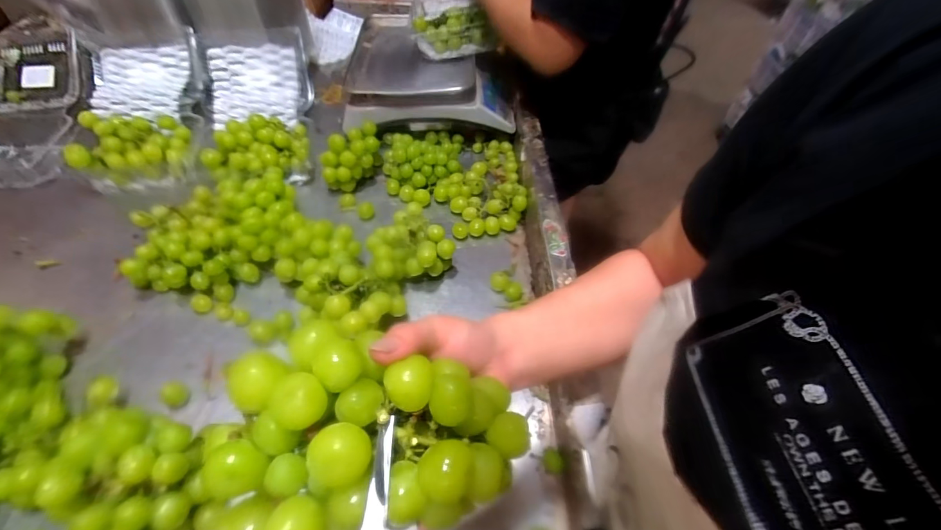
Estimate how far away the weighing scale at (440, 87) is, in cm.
84.7
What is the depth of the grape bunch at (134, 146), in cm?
68.1
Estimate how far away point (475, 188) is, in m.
0.684
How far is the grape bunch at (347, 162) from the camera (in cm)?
70.0
